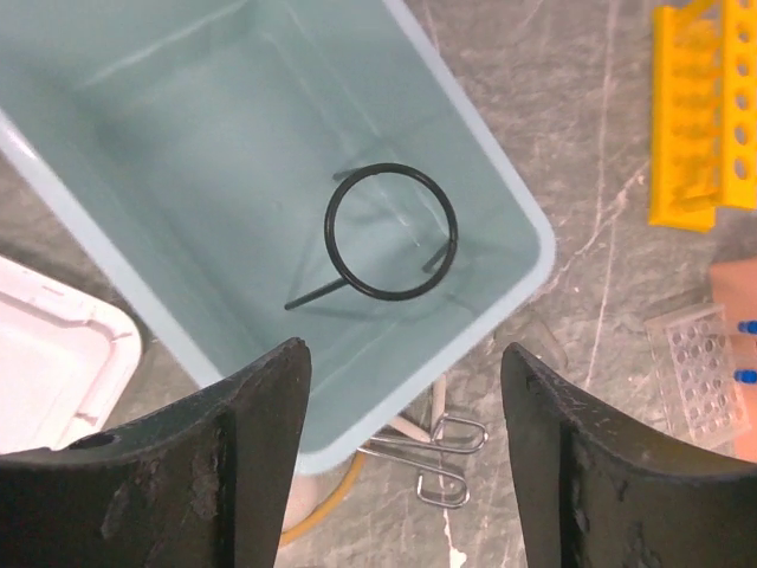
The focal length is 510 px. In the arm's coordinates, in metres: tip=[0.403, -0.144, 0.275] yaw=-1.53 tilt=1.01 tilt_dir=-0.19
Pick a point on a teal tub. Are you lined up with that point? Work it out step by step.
Teal tub: at (178, 113)
Where the gripper would land if lowered vertically: (301, 333)
Error right in the image ≈ -0.096 m
Error up in the image ≈ 0.164 m
Image right, in the arm's axes = (cos(yaw), sin(yaw)) = (cos(-1.53), sin(-1.53)) = (0.041, -0.999)
Image up, in the arm's axes = (-sin(yaw), cos(yaw)) = (0.999, 0.041)
Move = error right × image right + error up × image up = -0.096 × (0.041, -0.999) + 0.164 × (0.999, 0.041) = (0.160, 0.103) m
New position = tip + move = (0.403, -0.144) + (0.160, 0.103) = (0.563, -0.041) m
Distance to move = √(0.160² + 0.103²) = 0.190 m
Lined up (within 0.02 m)? 0.190 ≥ 0.02, so no
